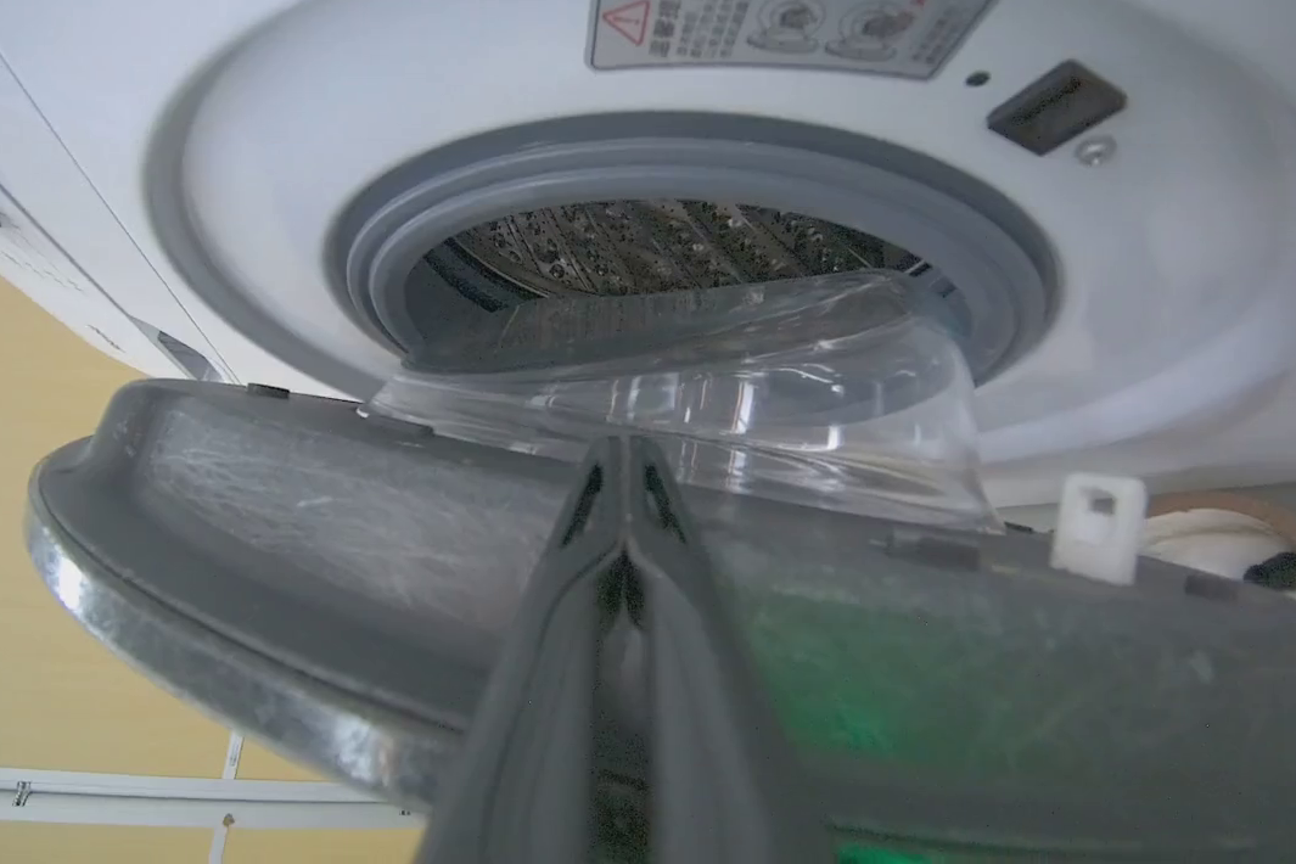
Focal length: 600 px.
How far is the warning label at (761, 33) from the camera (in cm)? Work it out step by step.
Physical span ≈ 8.6 cm
Edge pixels: (590, 33), (966, 33)
Span in pixels = 966 − 590 = 376 px
Depth = focal length × physical span ÷ span in pixels = 600 × 8.6 ÷ 376 = 13.7 cm
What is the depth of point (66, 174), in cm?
19.0
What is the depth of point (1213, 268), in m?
0.199
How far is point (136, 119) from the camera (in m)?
0.160
